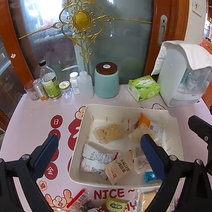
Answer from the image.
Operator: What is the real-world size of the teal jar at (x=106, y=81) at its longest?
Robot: 161 mm.
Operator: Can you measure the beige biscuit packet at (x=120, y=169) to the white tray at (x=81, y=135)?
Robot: 151 mm.
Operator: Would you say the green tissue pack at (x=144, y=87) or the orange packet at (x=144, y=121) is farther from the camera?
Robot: The green tissue pack.
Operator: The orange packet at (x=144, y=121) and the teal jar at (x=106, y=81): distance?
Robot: 206 mm.
